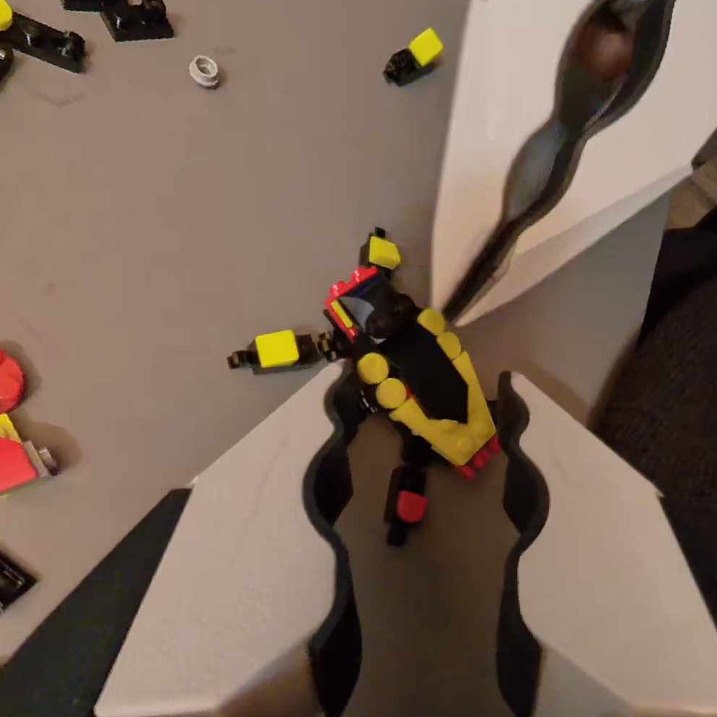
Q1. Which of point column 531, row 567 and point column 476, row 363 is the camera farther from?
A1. Point column 476, row 363

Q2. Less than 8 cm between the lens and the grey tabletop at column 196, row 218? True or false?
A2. False

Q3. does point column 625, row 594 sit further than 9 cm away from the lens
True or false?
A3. False

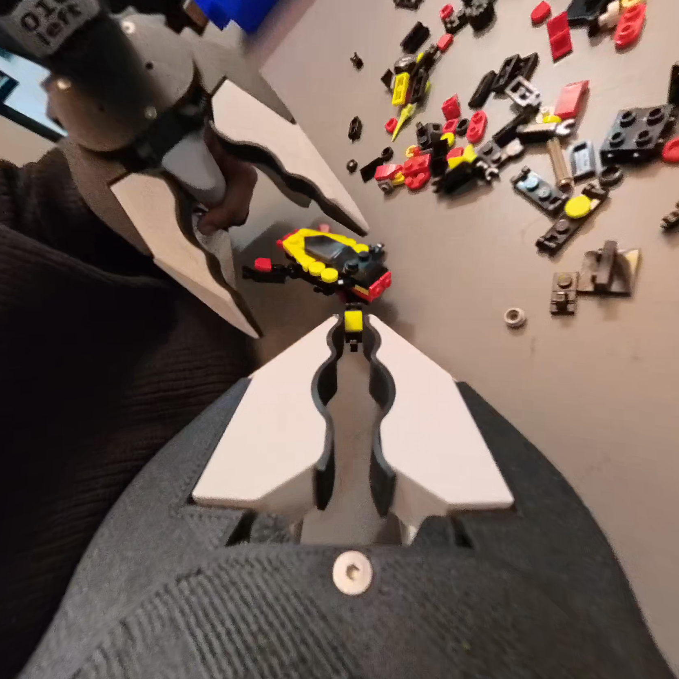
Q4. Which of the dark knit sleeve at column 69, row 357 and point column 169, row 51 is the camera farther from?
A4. The dark knit sleeve at column 69, row 357

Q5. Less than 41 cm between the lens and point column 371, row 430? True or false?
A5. True

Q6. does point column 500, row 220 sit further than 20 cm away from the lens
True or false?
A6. False

